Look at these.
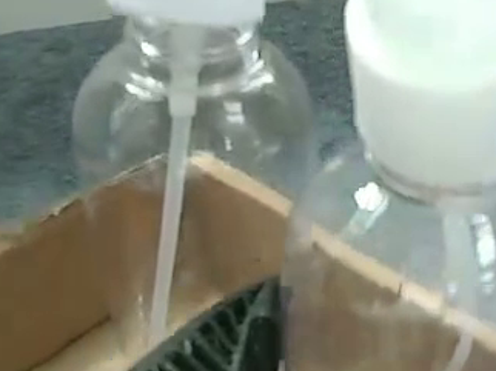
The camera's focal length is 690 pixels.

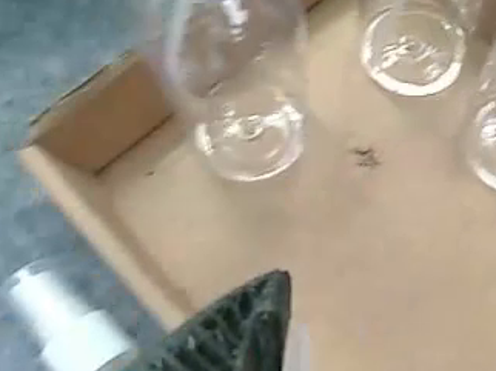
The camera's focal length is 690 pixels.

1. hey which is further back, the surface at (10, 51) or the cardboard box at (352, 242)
the surface at (10, 51)
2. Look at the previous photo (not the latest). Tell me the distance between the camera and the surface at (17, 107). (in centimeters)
27.2 centimeters
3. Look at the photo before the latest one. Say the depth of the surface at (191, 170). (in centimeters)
11.8 centimeters
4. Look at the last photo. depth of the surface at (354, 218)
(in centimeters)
23.2 centimeters
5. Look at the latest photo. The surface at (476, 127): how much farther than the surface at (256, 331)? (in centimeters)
9.7 centimeters
